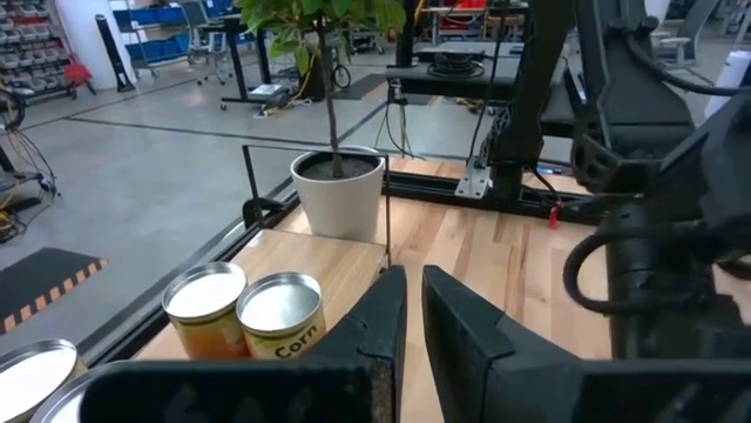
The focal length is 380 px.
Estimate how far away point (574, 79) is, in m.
1.139
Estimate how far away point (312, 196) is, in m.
0.519
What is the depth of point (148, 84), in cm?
563.3
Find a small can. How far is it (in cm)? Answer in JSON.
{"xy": [200, 300], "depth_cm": 31.0}
